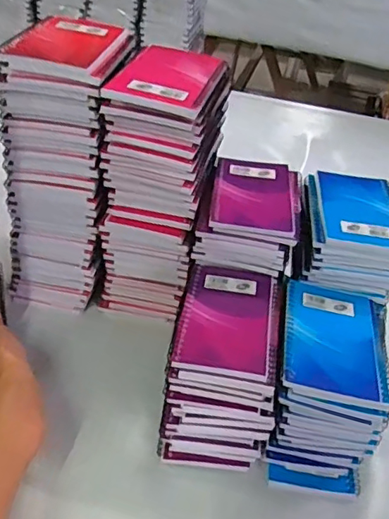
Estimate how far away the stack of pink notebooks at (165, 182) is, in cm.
57.4
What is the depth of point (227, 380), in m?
0.469
